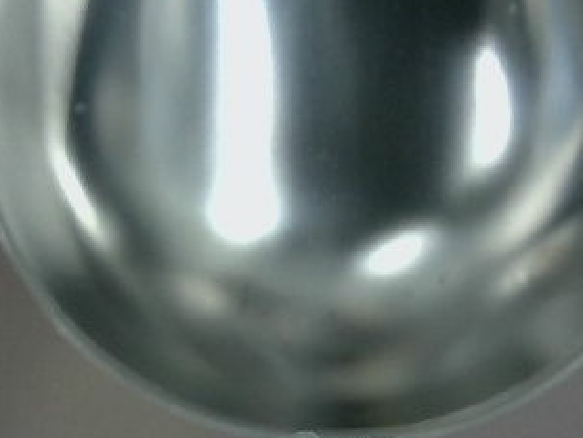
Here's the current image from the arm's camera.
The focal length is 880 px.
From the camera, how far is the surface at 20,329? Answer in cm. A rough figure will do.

About 34 cm

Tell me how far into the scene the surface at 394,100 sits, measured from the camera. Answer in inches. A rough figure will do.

About 5 in

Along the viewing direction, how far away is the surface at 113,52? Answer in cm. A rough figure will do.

About 12 cm

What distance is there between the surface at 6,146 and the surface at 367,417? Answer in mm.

About 60 mm

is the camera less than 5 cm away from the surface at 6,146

No

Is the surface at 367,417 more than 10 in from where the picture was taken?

No

